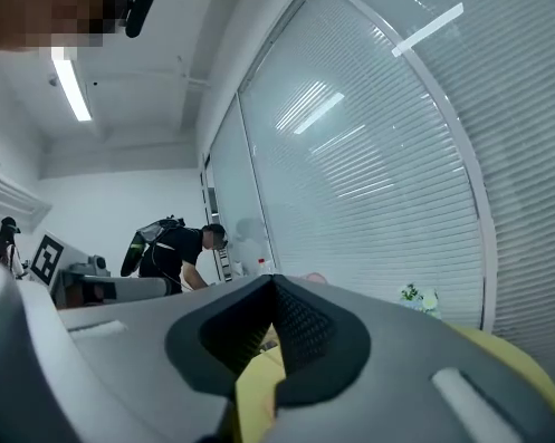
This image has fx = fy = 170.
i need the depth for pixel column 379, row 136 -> 47.7cm
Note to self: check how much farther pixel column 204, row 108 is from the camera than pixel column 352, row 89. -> 157.6cm
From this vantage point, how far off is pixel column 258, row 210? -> 122.8cm
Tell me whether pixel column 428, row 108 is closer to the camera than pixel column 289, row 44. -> yes
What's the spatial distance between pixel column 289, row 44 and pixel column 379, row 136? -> 79.4cm
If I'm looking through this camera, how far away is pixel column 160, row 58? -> 126.0cm
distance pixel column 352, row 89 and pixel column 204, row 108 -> 241.4cm
